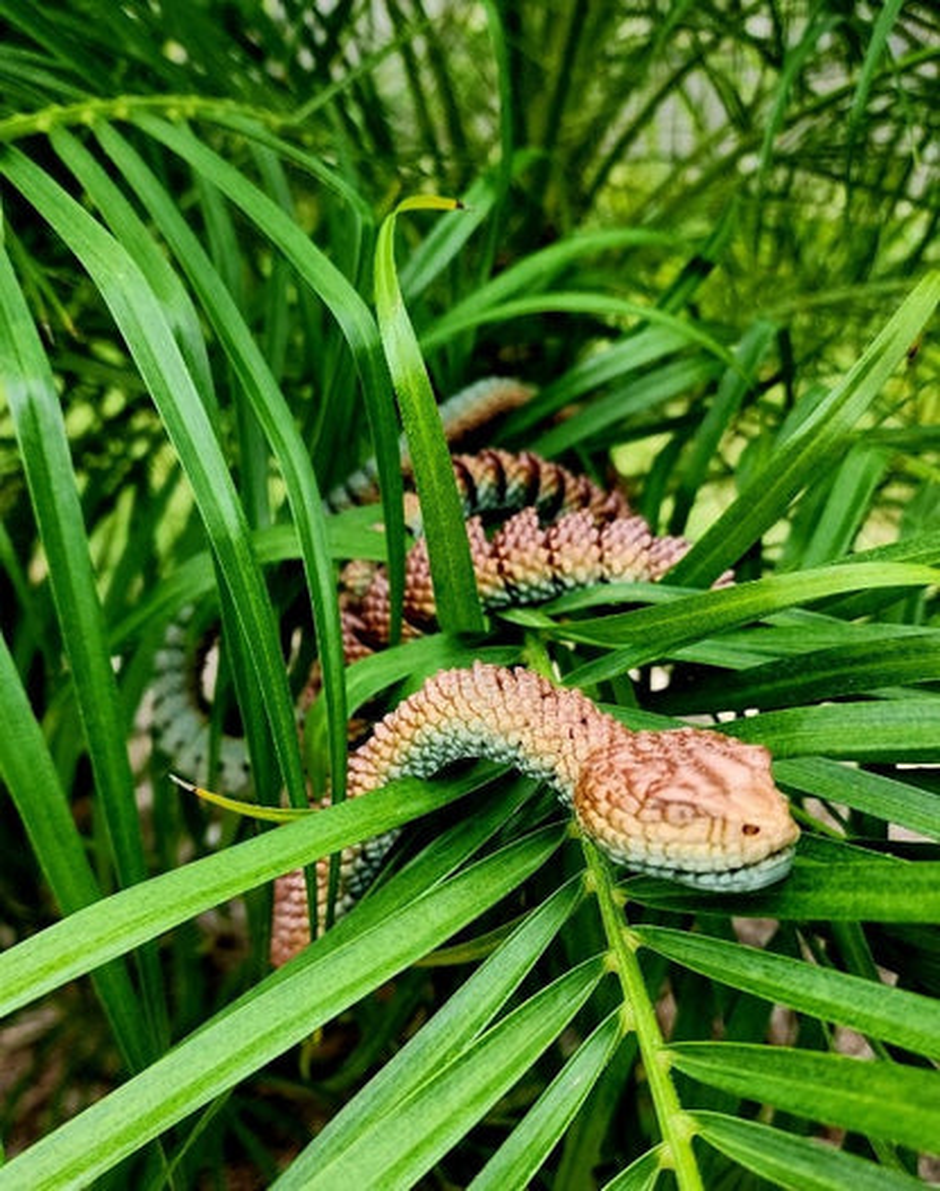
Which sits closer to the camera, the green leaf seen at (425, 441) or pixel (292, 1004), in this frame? pixel (292, 1004)
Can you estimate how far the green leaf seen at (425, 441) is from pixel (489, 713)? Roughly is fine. 6 centimetres
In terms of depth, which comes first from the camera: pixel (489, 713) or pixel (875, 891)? pixel (875, 891)
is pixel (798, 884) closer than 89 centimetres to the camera yes
